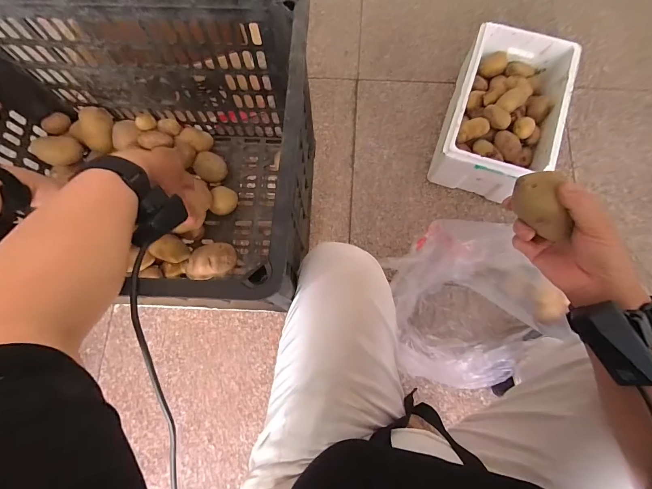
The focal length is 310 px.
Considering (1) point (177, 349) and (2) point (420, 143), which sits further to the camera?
(2) point (420, 143)

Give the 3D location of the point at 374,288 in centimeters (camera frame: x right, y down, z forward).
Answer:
(6.3, 5.7, 40.2)

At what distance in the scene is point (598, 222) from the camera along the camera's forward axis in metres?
0.281

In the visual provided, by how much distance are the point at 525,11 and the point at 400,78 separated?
0.481 metres

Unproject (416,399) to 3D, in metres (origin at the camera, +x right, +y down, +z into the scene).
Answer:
(0.217, 0.372, 0.745)

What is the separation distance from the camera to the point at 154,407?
0.773 meters

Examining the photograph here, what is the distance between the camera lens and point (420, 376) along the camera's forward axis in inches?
29.45

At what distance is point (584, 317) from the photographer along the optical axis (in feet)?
0.887

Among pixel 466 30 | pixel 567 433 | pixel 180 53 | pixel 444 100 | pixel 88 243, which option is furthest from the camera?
pixel 466 30

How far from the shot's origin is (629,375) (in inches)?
10.25

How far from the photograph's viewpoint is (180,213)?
337 mm

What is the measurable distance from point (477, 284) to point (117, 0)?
808 mm

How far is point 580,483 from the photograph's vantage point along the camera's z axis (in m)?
0.332

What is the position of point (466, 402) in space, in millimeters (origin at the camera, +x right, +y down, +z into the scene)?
(336, 376, 742)

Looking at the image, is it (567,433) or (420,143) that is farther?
(420,143)

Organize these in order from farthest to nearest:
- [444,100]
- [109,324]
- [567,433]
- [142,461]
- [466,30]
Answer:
[466,30], [444,100], [109,324], [142,461], [567,433]

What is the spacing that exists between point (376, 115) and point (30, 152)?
799 millimetres

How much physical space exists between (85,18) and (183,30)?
0.114m

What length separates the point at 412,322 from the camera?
0.789 metres

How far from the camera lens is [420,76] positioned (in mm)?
974

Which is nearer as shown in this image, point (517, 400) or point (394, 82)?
point (517, 400)

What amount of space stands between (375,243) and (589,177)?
689 mm

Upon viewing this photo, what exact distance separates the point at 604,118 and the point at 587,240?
0.942m
